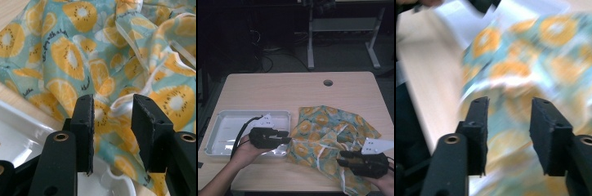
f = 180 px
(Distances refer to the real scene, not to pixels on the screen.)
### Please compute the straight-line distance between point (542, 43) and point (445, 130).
17.2 cm

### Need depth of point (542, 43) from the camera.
23.4 cm

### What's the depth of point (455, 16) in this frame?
44.5 cm

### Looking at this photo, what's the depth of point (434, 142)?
22.4 cm

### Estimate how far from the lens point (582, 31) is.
22.0 cm

